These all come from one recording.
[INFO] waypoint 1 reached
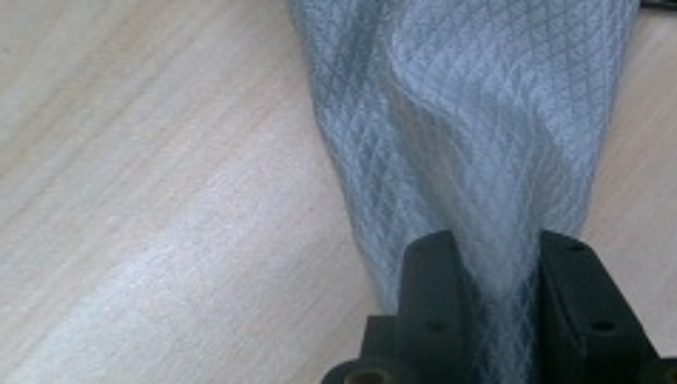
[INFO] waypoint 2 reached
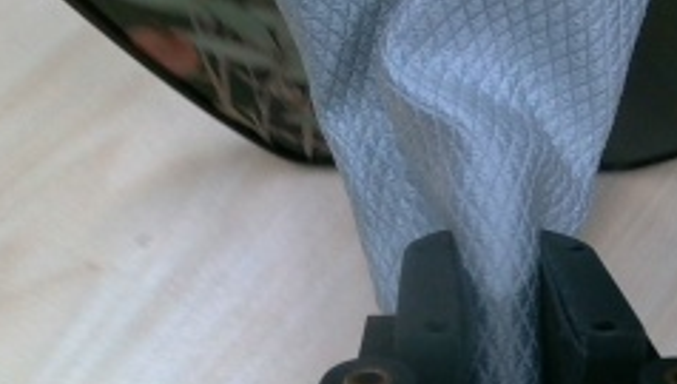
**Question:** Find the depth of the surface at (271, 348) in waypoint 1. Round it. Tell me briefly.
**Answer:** It's 11cm away.

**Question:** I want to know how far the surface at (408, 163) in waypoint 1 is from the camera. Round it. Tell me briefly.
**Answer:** Close to 10cm.

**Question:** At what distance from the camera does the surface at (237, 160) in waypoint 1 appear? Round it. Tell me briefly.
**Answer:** Approximately 12cm.

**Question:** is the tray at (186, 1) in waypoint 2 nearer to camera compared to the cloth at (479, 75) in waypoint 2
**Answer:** No

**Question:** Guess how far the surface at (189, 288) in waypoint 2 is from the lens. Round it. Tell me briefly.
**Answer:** Estimated at 18cm.

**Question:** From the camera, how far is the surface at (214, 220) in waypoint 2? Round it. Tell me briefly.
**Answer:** Looks like 18cm.

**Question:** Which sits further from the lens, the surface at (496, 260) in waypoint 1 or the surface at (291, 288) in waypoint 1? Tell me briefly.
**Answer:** The surface at (291, 288) in waypoint 1 sits farther back.

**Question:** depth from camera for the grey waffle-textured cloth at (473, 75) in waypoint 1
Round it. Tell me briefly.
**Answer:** Roughly 9cm.

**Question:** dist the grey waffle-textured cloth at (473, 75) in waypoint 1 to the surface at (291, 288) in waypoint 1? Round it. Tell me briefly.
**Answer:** Straight line: 5cm.

